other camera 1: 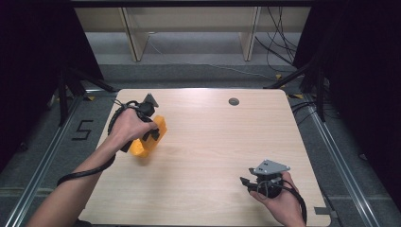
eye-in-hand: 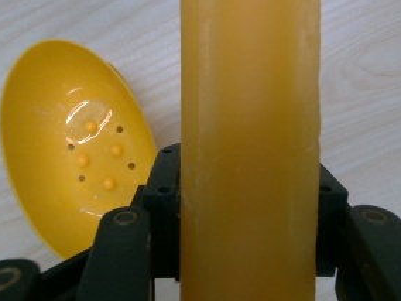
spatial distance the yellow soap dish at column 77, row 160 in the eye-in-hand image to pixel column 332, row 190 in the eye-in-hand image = 5.9 in
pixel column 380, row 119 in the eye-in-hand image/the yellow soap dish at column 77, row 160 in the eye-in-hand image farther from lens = pixel column 380, row 119 in the eye-in-hand image
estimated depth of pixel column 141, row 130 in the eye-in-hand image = 6.9 in
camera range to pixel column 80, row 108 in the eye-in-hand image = 7.1 in
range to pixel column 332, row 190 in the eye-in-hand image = 3.1 in
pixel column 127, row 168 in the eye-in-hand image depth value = 7.2 in
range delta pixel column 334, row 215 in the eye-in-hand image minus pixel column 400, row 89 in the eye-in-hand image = -5.7 in
